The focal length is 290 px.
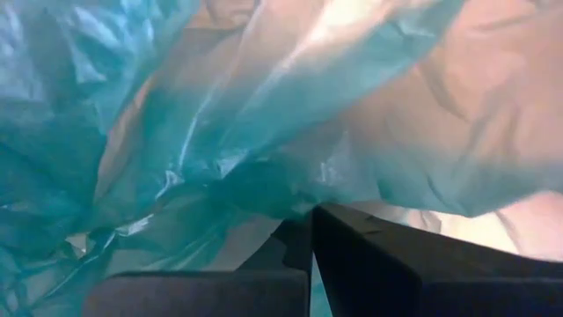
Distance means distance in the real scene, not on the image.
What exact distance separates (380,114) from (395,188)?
33 mm

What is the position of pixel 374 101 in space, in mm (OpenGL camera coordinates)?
(40, 25, -124)

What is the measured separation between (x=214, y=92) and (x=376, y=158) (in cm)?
7.3

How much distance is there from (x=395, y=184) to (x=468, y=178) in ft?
0.108

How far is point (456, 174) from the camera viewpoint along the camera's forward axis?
4.87 inches

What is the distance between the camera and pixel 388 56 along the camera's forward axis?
0.121 metres

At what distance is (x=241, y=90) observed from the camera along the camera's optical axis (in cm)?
11.5

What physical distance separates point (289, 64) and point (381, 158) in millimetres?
55

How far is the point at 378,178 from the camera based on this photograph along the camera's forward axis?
0.122 meters

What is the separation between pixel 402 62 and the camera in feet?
0.402

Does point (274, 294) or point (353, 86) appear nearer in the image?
point (274, 294)

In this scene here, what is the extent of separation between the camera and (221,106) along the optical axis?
11.4cm

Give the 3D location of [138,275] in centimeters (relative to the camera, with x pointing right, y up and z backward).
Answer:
(-1.7, -1.4, -3.3)

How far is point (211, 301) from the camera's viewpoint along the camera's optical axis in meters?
0.034

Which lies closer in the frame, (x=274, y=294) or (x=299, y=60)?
(x=274, y=294)

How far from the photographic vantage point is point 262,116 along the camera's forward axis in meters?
0.115

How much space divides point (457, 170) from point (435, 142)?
1.6cm

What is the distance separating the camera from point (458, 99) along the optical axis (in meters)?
0.126

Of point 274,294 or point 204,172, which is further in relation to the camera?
point 204,172

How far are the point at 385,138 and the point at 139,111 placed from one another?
0.340 ft

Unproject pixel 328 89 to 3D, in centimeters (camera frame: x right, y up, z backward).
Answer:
(1.9, 2.9, -11.8)
